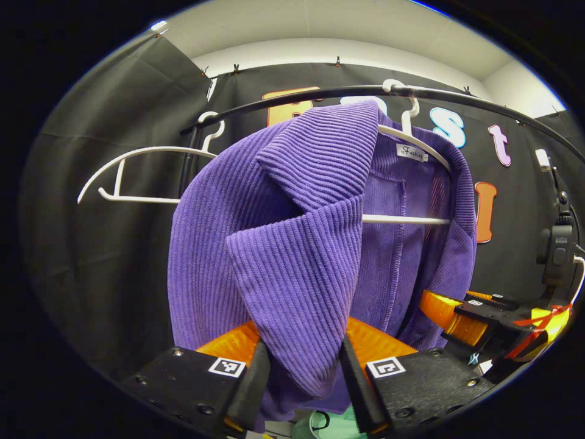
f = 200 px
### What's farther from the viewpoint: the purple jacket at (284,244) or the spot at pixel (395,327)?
The spot at pixel (395,327)

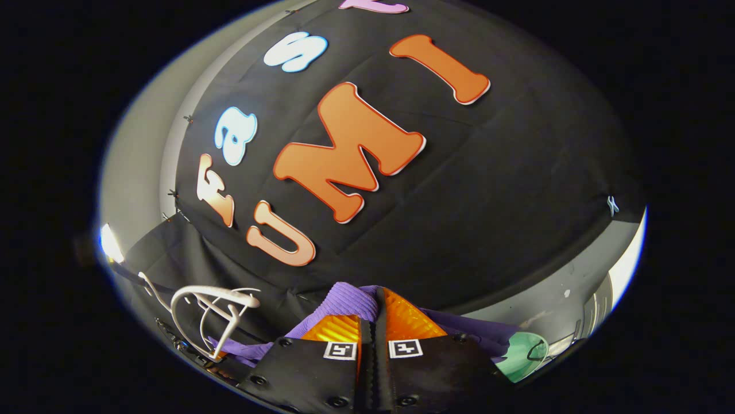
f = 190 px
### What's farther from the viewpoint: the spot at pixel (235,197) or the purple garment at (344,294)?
The spot at pixel (235,197)

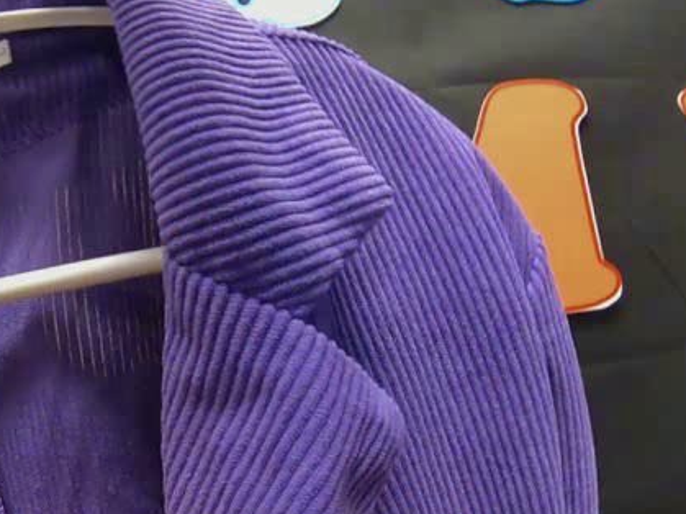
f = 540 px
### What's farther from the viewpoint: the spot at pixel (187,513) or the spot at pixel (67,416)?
The spot at pixel (67,416)

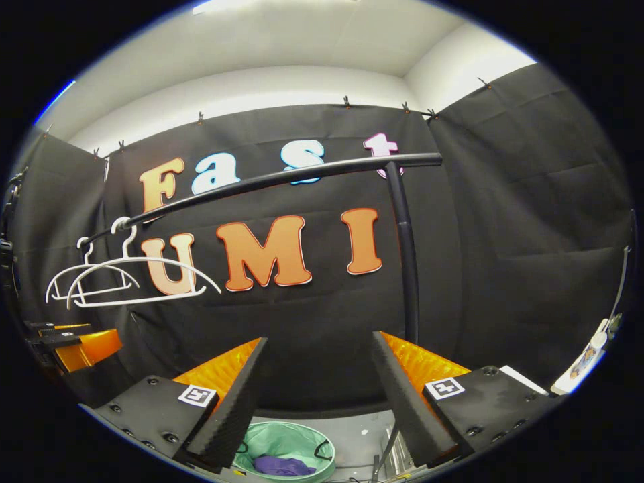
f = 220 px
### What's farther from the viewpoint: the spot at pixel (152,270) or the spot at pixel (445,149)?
The spot at pixel (445,149)

